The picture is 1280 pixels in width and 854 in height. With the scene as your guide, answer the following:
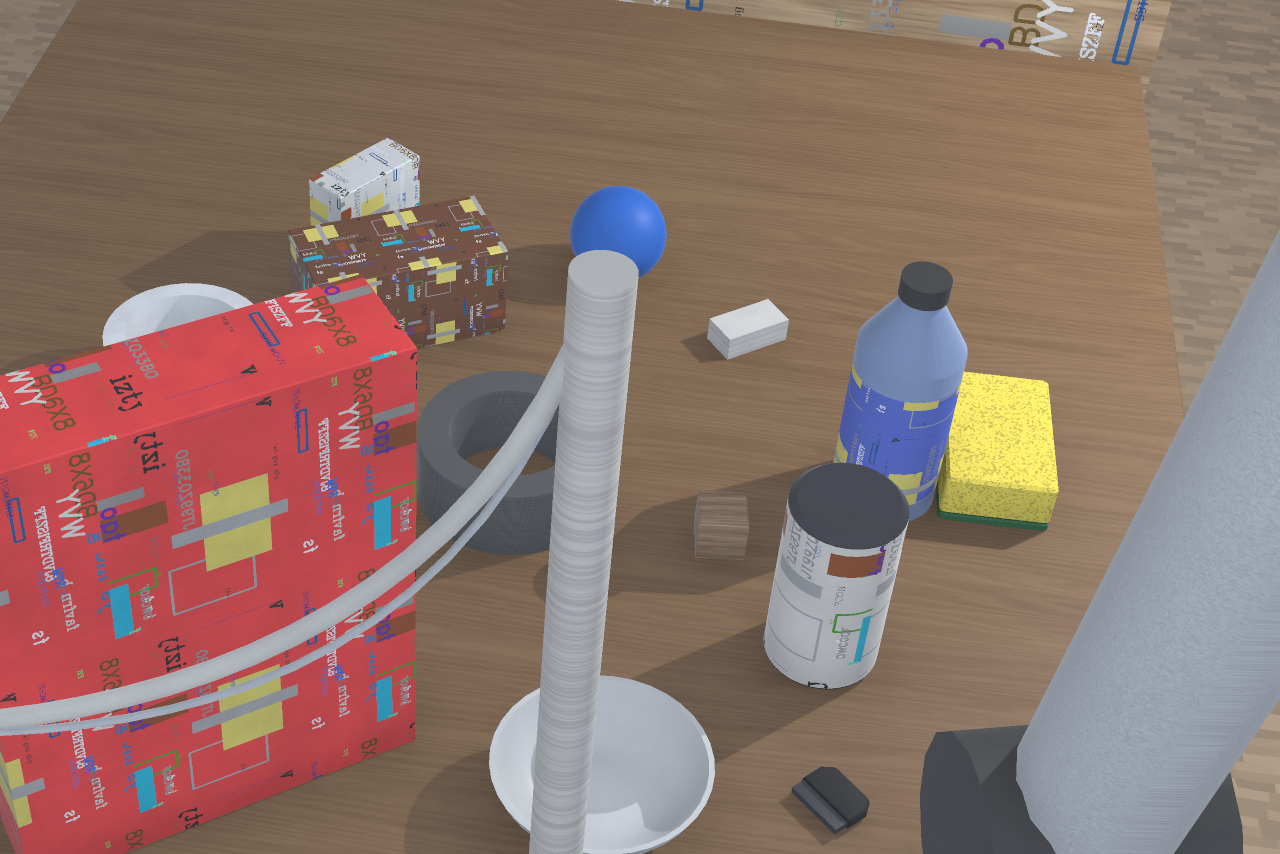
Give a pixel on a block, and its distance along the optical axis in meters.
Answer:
[747,329], 1.371 meters

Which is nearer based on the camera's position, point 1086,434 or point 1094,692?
point 1094,692

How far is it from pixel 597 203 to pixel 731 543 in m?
0.29

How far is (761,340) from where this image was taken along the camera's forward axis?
54.32 inches

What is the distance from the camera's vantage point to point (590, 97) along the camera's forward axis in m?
1.60

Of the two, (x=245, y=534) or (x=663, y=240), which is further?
(x=663, y=240)

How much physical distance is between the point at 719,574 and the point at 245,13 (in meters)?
0.70

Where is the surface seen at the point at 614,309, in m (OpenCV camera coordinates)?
(-0.009, -0.040, 0.691)

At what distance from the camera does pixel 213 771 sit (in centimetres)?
103.9

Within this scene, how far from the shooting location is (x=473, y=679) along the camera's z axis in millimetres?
1148

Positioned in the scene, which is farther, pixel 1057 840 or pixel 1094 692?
pixel 1057 840

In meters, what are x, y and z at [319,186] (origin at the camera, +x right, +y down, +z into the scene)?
(-0.211, -0.159, 1.348)

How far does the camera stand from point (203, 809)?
1.05 meters

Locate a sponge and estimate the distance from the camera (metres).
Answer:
(999,454), 1.269 metres

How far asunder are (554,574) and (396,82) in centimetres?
88.6

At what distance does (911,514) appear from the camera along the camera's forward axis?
1266mm

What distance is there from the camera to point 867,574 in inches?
43.18

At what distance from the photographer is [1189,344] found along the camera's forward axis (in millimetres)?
2652

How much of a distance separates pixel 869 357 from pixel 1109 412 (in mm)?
244
